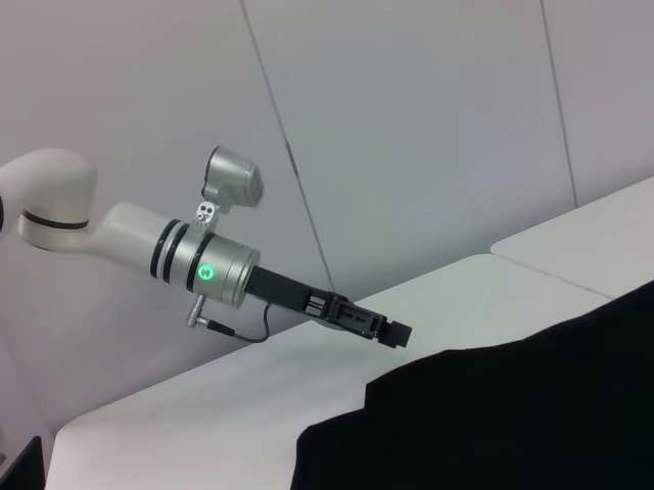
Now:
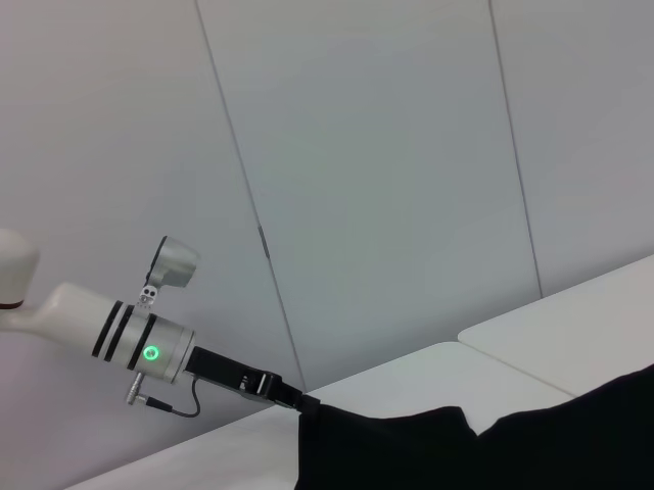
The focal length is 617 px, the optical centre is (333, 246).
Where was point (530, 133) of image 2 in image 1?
[566, 33]
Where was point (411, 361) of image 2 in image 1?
[443, 274]
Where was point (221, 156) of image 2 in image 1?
[244, 71]
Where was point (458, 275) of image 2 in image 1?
[490, 187]
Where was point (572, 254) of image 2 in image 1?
[609, 162]
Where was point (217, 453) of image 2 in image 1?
[257, 364]
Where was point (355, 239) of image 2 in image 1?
[384, 153]
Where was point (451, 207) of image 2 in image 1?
[482, 117]
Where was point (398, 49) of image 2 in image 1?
out of view
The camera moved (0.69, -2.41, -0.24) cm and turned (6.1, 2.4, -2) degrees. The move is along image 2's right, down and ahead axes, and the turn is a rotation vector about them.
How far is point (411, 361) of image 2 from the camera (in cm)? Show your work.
Match in image 1: (443, 274)
Lens distortion: small
With the camera's turn undone = (443, 274) rotated by (-6.1, -2.4, 2) degrees = (415, 343)
Shift in y = 343 - 361 = -18 px
Pixels from centre = 343 - 246 = 97 px
Depth = (focal length * move down - pixels from centre * move ahead) / shift = (617 * (-2.41) - 97 * (-0.24)) / (-18) = (-1486.97 - (-23.28)) / (-18) = -1463.69 / (-18) = 81.3 cm
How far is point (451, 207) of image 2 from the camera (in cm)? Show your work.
Match in image 1: (482, 117)
Lens distortion: small
With the camera's turn undone = (482, 117) rotated by (-6.1, -2.4, 2) degrees = (456, 190)
Shift in y = 190 - 207 = -17 px
Pixels from centre = 190 - 246 = -56 px
Depth = (focal length * move down - pixels from centre * move ahead) / shift = (617 * (-2.41) - (-56) * (-0.24)) / (-17) = (-1486.97 - 13.44) / (-17) = -1500.41 / (-17) = 88.3 cm
